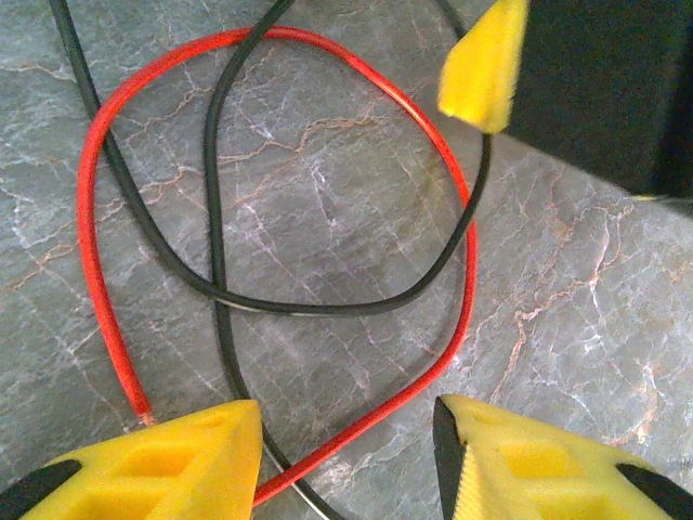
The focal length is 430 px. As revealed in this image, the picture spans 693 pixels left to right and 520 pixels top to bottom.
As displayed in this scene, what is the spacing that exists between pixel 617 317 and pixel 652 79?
0.446 ft

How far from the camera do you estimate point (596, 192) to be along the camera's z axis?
0.622ft

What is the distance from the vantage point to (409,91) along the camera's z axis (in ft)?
0.48

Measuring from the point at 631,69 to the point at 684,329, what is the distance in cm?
18.5

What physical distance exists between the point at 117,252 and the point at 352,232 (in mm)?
63

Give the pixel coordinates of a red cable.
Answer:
(92, 249)

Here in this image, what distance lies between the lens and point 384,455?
4.76 inches

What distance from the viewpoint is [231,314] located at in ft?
0.35

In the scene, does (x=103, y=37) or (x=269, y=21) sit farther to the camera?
(x=269, y=21)

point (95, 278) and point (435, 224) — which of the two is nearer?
point (95, 278)

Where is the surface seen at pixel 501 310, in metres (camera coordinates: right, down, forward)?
(0.057, 0.018, 0.151)

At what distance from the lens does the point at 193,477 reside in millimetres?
61

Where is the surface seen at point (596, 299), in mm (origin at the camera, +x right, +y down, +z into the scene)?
(107, 16, 178)

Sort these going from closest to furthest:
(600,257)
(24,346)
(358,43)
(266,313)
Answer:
(24,346) → (266,313) → (358,43) → (600,257)

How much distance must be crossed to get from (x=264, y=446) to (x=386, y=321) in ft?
0.16

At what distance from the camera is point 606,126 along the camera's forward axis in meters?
0.09

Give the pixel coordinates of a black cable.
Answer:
(325, 307)

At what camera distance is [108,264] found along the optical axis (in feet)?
0.32

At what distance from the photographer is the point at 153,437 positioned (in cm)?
7.3
